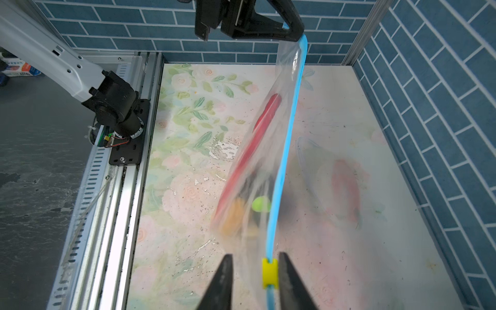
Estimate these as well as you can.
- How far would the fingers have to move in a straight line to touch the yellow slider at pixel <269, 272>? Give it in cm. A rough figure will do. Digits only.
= 2
